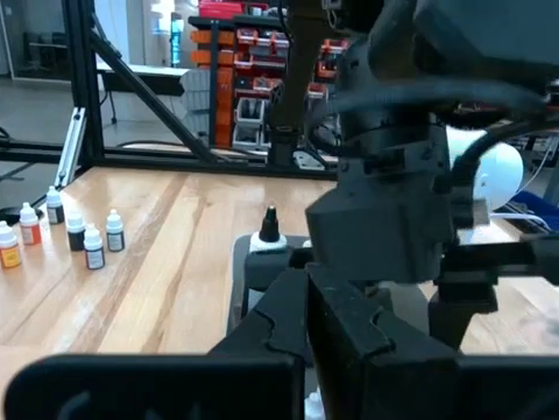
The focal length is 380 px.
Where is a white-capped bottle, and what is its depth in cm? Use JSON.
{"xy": [92, 237], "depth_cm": 39.2}
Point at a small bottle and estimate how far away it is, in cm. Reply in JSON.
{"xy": [6, 239], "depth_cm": 38.3}
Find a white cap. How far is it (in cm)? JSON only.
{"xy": [29, 219], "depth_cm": 42.7}
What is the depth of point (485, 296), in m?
0.177
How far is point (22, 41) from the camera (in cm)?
435.0
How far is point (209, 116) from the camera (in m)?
2.601
